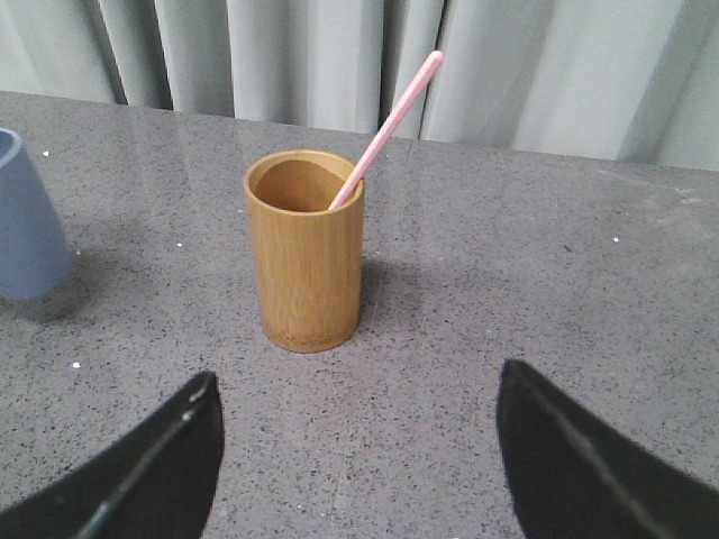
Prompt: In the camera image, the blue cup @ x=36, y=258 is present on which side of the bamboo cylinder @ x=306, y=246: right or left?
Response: Left.

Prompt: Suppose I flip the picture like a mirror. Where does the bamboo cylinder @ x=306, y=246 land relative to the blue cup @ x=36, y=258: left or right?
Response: Left.

